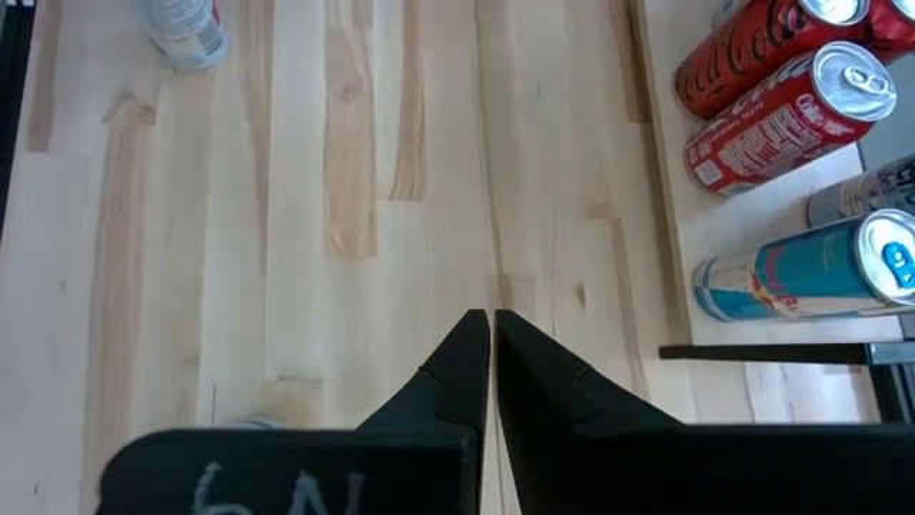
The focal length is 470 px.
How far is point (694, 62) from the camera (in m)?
0.379
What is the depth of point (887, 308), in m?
0.250
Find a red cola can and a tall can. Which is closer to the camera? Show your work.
Red cola can: at (818, 105), depth ≈ 27.9 cm
Tall can: at (837, 271), depth ≈ 25.3 cm
Compare the depths: 25.3 < 27.9
Closer: tall can
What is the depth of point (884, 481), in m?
0.035
